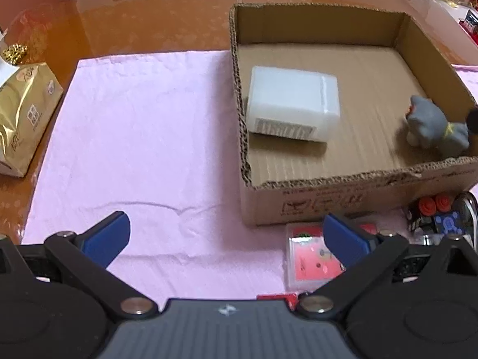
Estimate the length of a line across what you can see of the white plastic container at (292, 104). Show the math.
True size ≈ 6.6 cm
Opposite edges: (290, 139), (298, 70)
Size in the image = √((298 - 290)² + (139 - 70)²) = 69 px
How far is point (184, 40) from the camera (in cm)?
42.3
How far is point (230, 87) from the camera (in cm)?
35.8
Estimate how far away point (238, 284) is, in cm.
22.9
